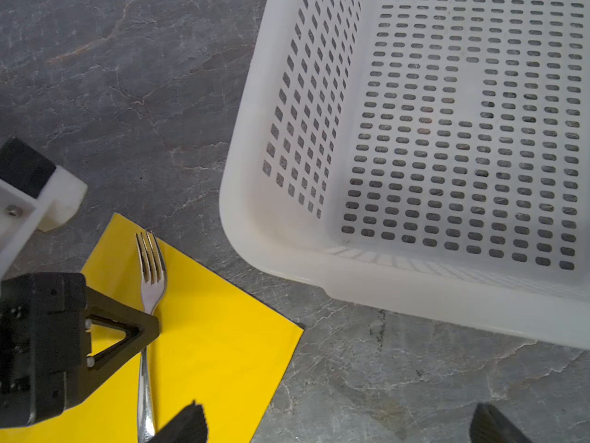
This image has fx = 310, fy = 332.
1. From the viewpoint of someone looking back toward the camera, is the silver fork at <148, 248> on their left or right? Return JSON.
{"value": "right"}
2. Which gripper side, right or left, should face the silver fork at <148, 248> for a sideways push, as the camera sees it? Return JSON.
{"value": "left"}
